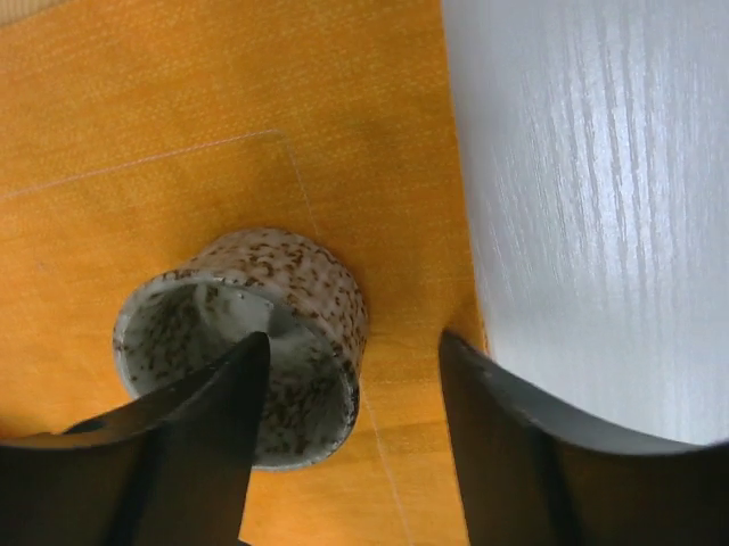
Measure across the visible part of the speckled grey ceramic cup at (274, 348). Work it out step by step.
Actual span: about 6.1 cm
Edges: (153, 279), (357, 396)
Span in the image = sqrt((357 - 153)^2 + (396 - 279)^2) = 235 px
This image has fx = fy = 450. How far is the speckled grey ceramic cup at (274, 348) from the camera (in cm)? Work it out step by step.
Distance from the camera = focal length * actual span / span in the image = 450 * 6.1 / 235 = 11.7 cm
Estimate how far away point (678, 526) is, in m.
0.042
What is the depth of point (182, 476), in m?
0.072
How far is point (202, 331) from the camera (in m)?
0.153
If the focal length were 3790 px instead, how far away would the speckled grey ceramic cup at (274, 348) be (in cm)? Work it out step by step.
Distance from the camera = focal length * actual span / span in the image = 3790 * 6.1 / 235 = 98.4 cm
